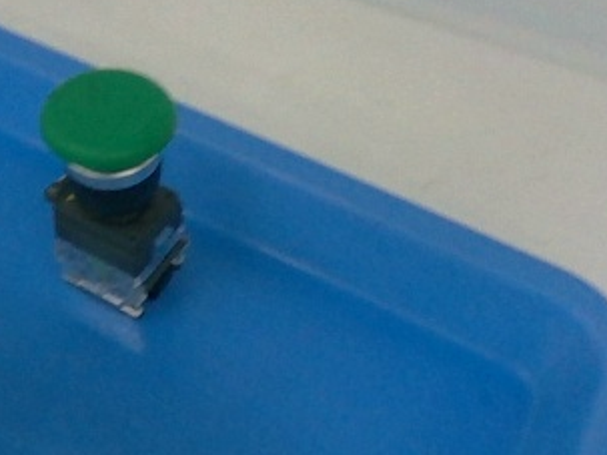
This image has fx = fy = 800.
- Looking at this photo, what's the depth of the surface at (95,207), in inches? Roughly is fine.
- about 9 in
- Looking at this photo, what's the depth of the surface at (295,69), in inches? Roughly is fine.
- about 14 in
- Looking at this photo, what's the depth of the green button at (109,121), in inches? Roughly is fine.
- about 9 in
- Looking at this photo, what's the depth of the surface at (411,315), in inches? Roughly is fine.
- about 11 in
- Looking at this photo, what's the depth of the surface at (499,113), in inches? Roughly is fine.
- about 14 in
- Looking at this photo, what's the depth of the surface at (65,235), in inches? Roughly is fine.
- about 10 in
